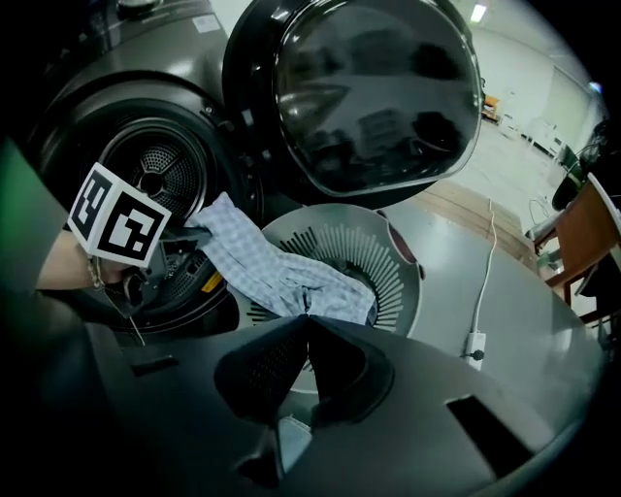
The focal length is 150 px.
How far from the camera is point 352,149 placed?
0.18 m

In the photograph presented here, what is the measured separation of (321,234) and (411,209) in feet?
1.65

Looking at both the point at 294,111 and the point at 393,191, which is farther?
the point at 393,191

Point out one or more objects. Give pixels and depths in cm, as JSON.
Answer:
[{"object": "garment", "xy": [263, 267], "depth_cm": 29.4}, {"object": "basket", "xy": [388, 253], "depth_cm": 28.3}]

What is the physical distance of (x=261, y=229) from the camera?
338 mm

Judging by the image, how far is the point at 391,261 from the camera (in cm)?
28.1

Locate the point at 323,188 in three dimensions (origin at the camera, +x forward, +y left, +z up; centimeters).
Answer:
(22.4, -2.1, 9.0)

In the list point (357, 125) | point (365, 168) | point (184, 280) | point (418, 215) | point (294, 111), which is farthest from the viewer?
point (418, 215)

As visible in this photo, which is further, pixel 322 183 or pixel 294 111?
pixel 322 183

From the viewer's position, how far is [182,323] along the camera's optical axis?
0.853 ft

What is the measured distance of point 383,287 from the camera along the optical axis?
34.8 centimetres

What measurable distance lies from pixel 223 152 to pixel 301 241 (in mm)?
271

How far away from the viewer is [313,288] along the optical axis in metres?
0.33

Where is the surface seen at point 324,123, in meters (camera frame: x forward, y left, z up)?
(0.154, -0.018, 0.155)

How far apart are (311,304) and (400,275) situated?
0.20m

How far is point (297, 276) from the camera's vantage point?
0.32 meters

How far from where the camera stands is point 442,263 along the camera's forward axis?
1.381 feet
